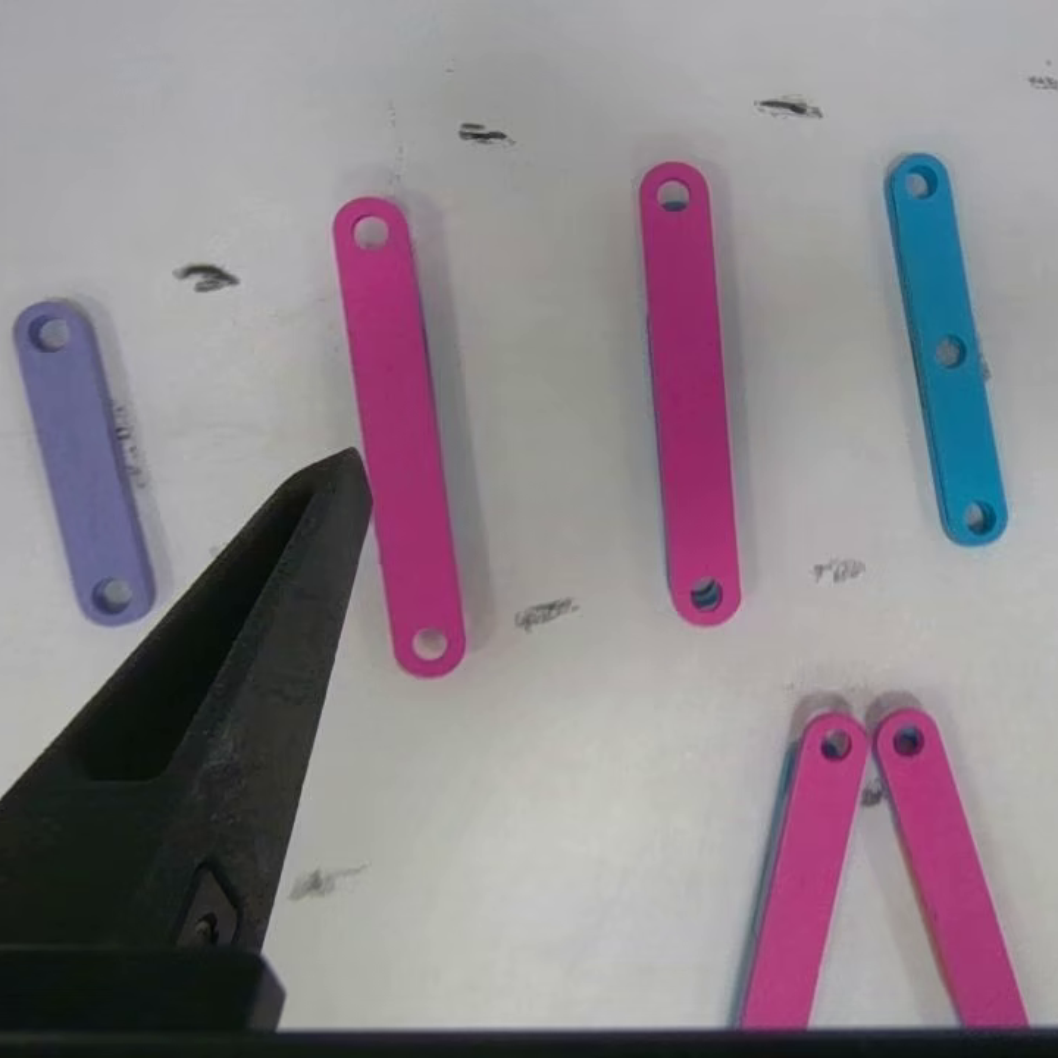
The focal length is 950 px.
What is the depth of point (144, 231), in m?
0.261
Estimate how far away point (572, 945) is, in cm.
28.2
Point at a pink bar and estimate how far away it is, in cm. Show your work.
Pixel: (373, 269)
Edge pixels: (363, 442), (437, 431)
Size in pixels = √((437 - 363)² + (442 - 431)²) = 75 px
Real size ≈ 2.0 cm
Depth = focal length · real size / size in pixels = 950 · 2.0 / 75 = 25.3 cm
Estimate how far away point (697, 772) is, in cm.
28.5
